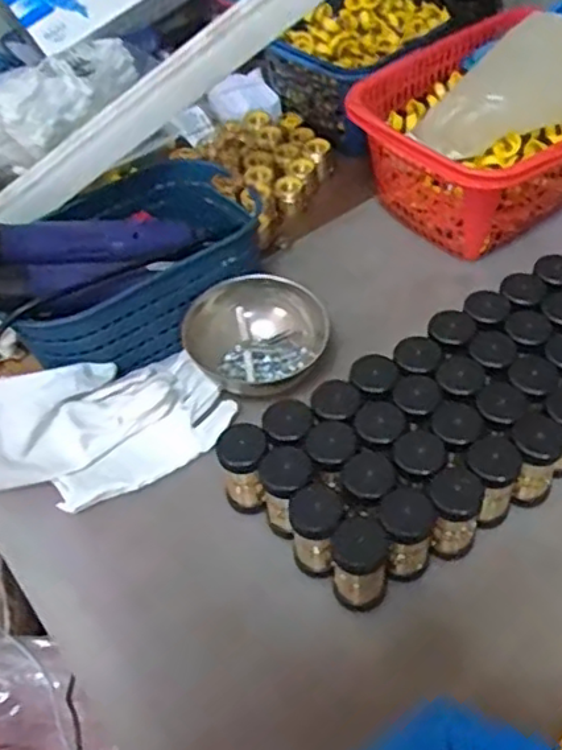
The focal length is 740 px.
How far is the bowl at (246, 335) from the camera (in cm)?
60.9
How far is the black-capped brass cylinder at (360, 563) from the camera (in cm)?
47.3
